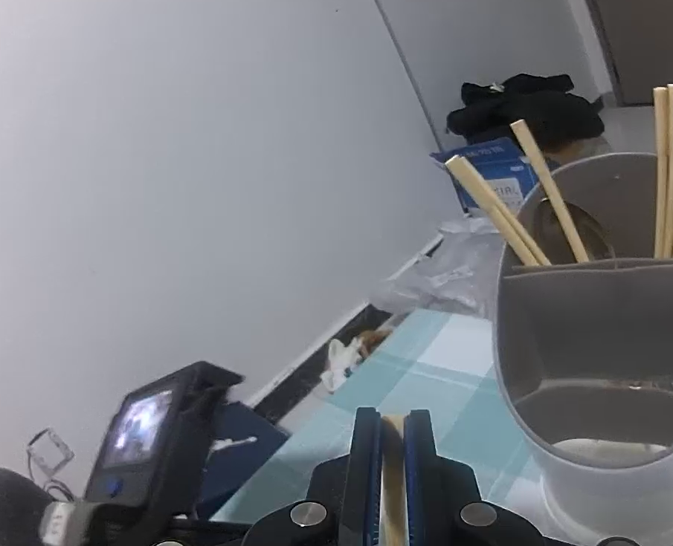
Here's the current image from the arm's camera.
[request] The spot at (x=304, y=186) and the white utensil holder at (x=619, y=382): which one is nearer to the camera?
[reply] The white utensil holder at (x=619, y=382).
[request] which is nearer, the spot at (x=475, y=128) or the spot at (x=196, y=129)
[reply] The spot at (x=196, y=129).
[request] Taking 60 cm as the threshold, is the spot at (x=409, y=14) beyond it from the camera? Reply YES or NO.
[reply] YES.
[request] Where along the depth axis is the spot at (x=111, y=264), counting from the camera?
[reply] 90.2 cm.
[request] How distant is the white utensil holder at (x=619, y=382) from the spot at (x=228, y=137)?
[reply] 100.2 cm.
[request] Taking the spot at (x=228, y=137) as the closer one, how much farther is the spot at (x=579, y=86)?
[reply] 94.0 cm.
